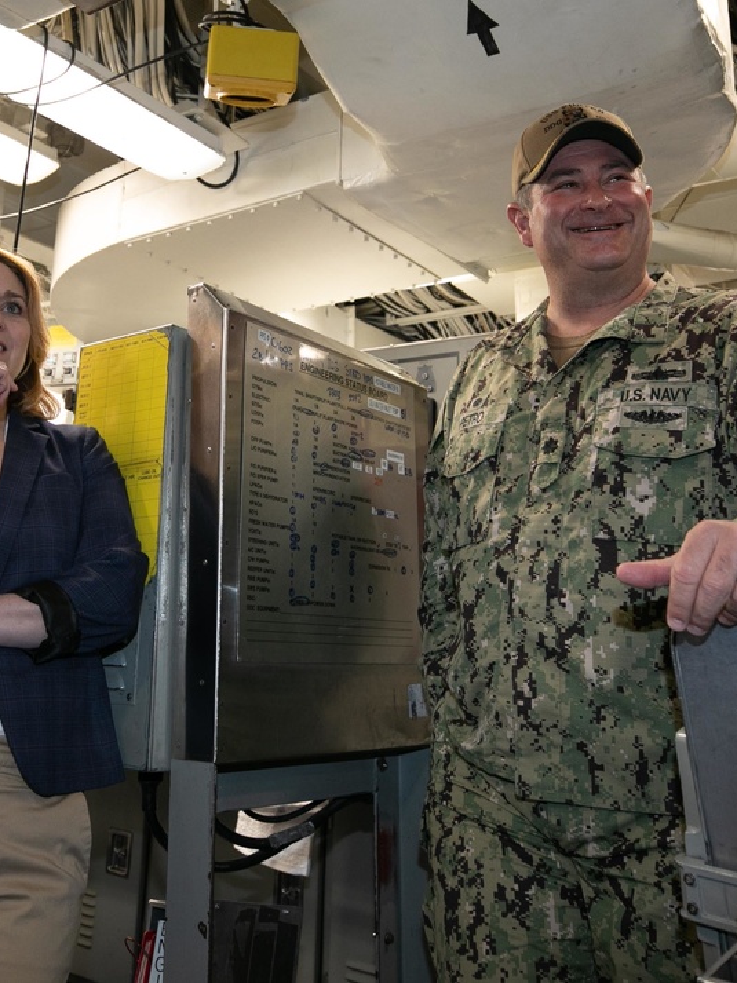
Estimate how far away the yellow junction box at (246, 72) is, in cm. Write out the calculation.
Endpoints: (205, 67), (298, 67)
Real span ≈ 26.9 cm
Span in pixels = 298 − 205 = 93 px
Focal length ≈ 890 px
Distance = focal length × real span / span in pixels = 890 × 26.9 / 93 = 257.4 cm
